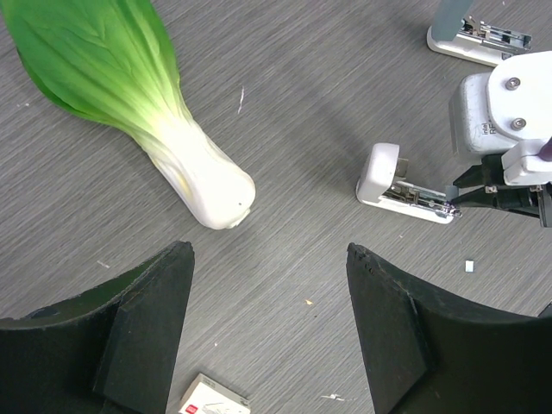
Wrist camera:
Input: can u tell if the bok choy is left or right of gripper
Output: Left
Input: Forward gap along the tool axis between gripper tips and the bok choy? Roughly is fine.
Output: About 142 mm
